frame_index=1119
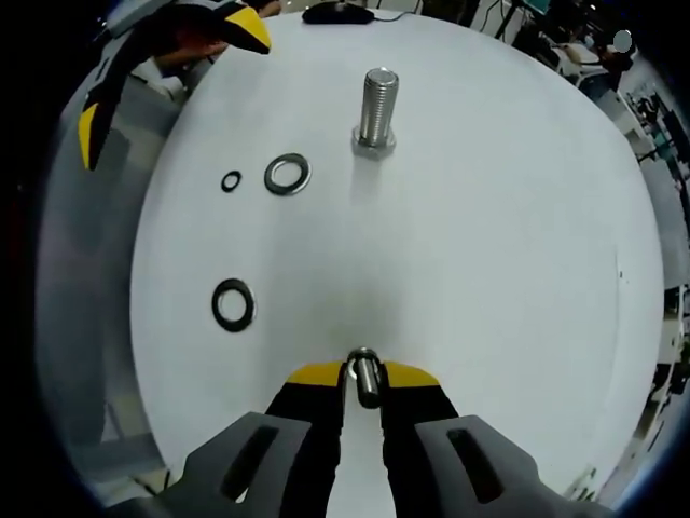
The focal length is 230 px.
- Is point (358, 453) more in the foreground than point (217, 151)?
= Yes.
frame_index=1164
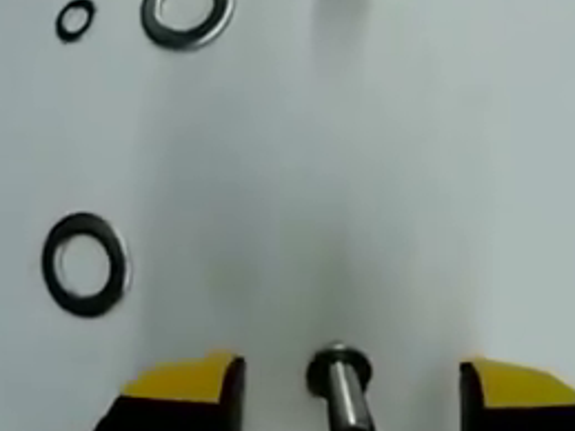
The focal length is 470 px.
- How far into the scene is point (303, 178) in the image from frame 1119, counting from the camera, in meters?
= 0.149
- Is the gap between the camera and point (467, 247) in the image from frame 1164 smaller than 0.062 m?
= No.
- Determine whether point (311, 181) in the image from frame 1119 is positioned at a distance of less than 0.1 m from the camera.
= No.
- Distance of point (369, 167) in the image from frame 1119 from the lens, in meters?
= 0.152
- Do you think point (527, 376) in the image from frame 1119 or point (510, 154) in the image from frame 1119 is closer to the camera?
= point (527, 376) in the image from frame 1119
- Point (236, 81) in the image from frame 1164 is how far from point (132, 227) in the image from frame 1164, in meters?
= 0.061
